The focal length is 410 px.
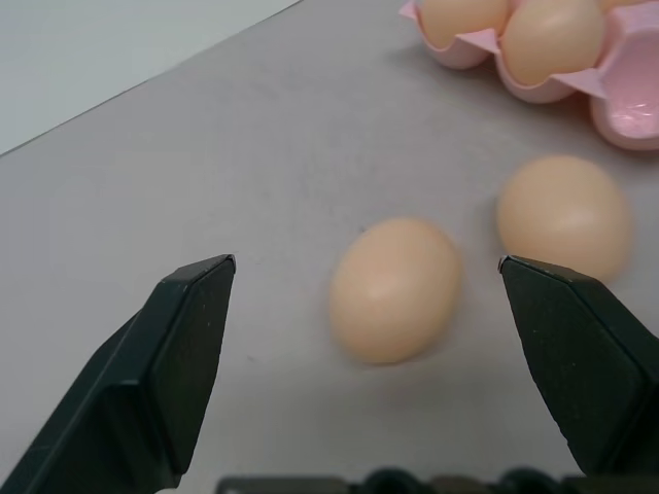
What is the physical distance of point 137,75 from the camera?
240 millimetres

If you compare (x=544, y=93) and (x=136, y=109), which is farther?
(x=136, y=109)

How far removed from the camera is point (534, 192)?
0.411ft

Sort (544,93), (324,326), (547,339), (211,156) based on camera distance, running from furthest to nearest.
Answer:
(211,156) > (544,93) > (324,326) > (547,339)

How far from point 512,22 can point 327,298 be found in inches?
5.27

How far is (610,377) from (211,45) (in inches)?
10.35

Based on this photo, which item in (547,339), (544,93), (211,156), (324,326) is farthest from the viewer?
(211,156)

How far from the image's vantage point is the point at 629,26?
0.161m

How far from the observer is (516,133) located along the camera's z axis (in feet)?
0.592

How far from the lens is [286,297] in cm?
15.1

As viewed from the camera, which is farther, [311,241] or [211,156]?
[211,156]

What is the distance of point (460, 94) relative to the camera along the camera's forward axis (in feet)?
0.652

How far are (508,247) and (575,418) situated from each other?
0.072 m

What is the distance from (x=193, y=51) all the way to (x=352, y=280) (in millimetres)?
205

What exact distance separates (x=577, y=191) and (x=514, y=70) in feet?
0.243

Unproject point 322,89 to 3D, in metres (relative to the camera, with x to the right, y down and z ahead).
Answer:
(-0.004, -0.085, 0.214)

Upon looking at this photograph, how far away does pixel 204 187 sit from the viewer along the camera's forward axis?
7.33 inches

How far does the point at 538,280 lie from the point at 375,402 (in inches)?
2.50

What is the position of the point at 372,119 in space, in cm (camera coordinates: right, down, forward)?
(2.0, -6.3, 19.7)

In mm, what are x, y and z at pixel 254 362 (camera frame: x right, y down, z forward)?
(-25, 38, 135)

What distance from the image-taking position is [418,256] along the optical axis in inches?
4.69

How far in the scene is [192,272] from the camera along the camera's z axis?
8.3 cm
